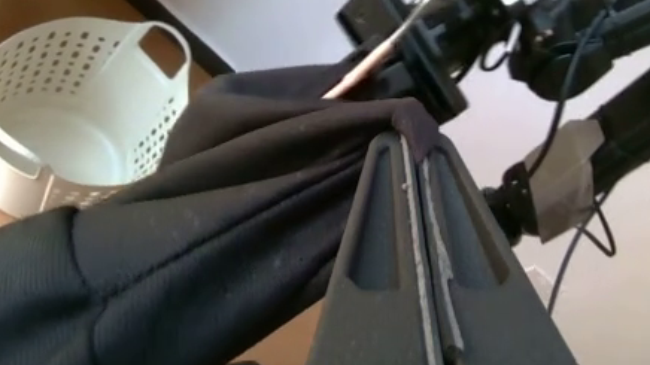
distant one of the surface at x=52, y=106, the surface at x=45, y=198: the surface at x=52, y=106
the surface at x=643, y=109 depth value: 17 in
the surface at x=597, y=352 → the surface at x=46, y=195 length: 78 in
